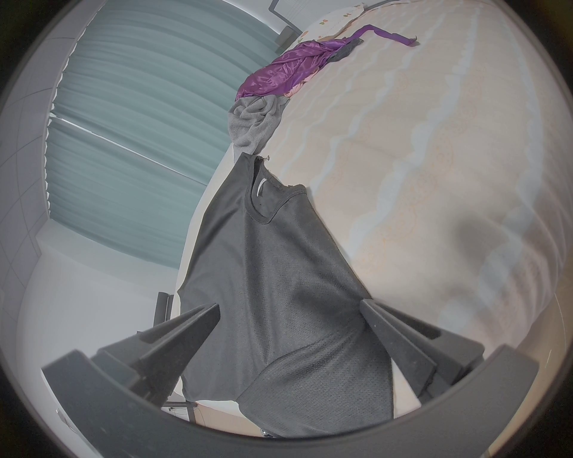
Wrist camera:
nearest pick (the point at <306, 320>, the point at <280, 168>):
The point at <306, 320>.
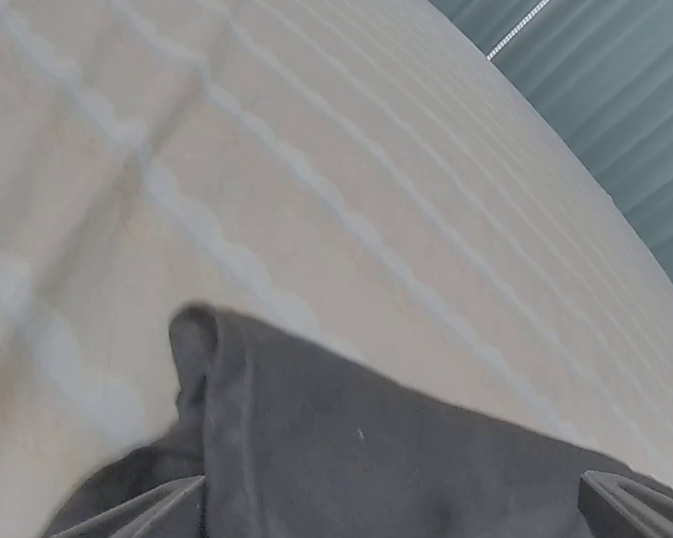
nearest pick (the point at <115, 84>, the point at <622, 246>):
The point at <115, 84>.
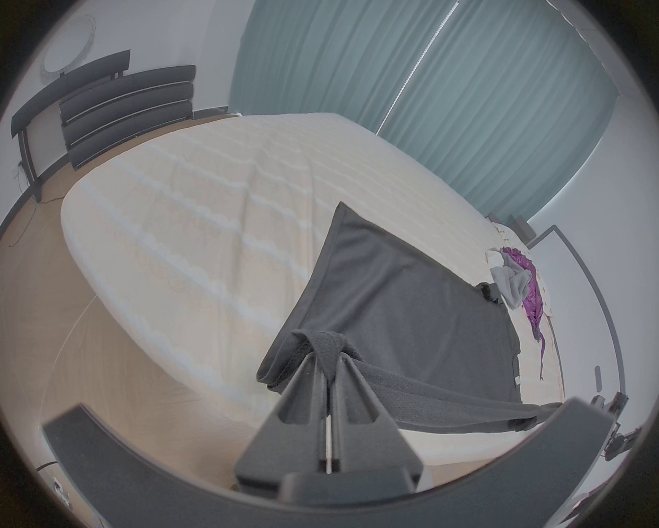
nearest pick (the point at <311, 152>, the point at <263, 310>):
The point at <263, 310>.
